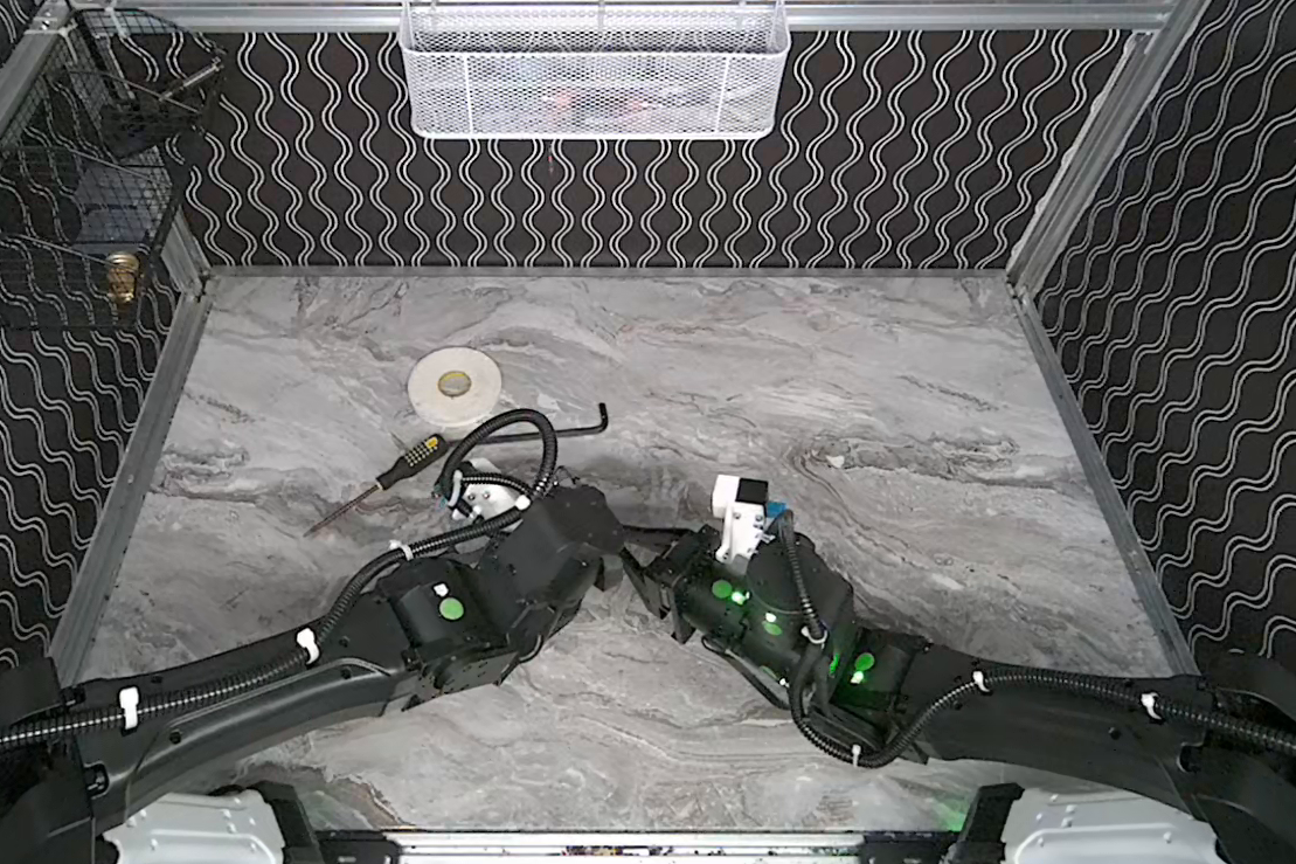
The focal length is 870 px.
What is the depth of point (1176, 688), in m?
0.481
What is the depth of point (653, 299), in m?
1.201
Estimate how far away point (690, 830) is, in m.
0.792
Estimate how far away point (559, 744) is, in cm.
83.9
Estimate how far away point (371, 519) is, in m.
0.986
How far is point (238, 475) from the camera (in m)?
1.021
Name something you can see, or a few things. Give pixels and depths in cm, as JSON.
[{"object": "white tape roll", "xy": [449, 387], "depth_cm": 109.2}, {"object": "brass padlock in basket", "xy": [119, 262], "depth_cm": 82.6}]
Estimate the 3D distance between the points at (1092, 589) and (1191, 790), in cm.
54.4
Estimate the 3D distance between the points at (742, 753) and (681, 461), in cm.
33.1
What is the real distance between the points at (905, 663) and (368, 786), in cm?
50.3
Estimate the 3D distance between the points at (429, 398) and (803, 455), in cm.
46.0
